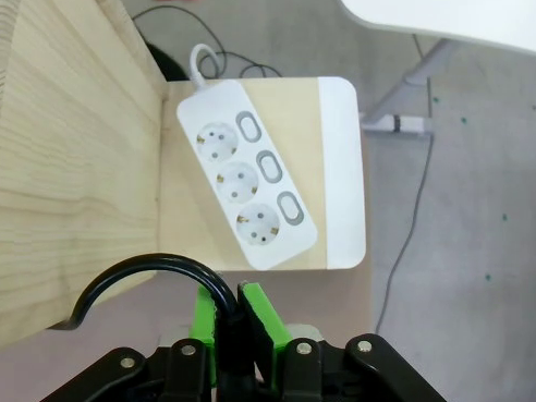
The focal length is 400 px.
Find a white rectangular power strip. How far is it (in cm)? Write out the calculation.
Pixel: (270, 221)
Edges: (204, 88), (289, 258)
Size in pixels = √((289 - 204)² + (258 - 88)²) = 190 px
Physical size ≈ 17.3 cm
Distance from the camera = focal length × physical size / size in pixels = 400 × 17.3 / 190 = 36.4 cm
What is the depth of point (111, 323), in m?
0.436
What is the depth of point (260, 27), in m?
1.343
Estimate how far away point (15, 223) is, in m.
0.137
